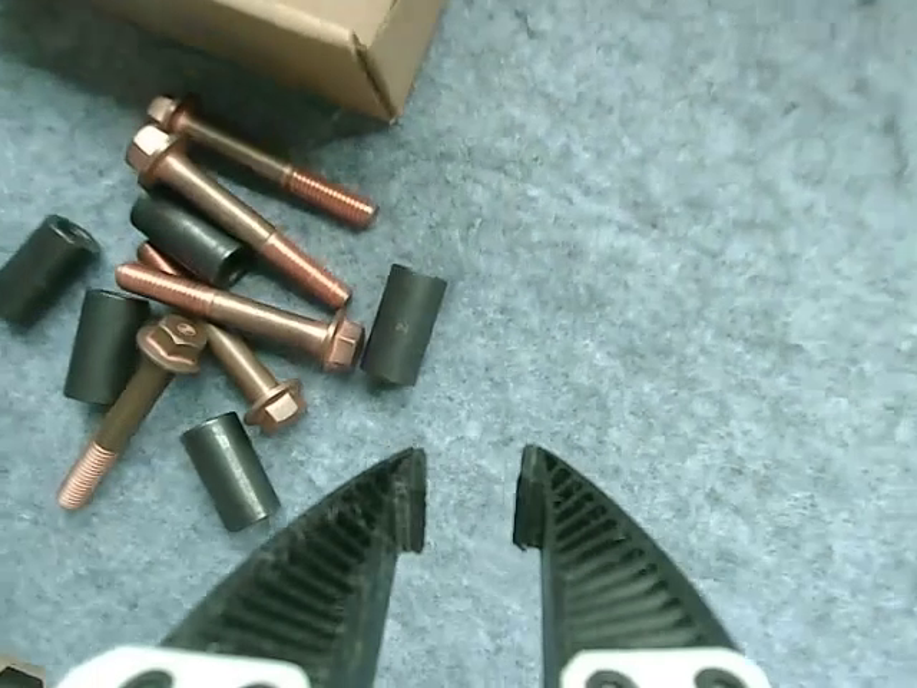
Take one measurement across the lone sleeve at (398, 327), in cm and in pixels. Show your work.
Real span ≈ 1.7 cm
Edge pixels: (375, 320), (429, 338)
Apparent span = √((429 - 375)² + (338 - 320)²) = 57 px
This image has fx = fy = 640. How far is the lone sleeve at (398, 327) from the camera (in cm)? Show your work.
Distance = focal length × real span / apparent span = 640 × 1.7 / 57 = 19.1 cm
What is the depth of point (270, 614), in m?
0.083
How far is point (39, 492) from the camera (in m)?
0.212
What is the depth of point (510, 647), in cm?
20.3
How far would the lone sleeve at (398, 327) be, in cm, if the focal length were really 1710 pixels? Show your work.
Distance = focal length × real span / apparent span = 1710 × 1.7 / 57 = 51.0 cm
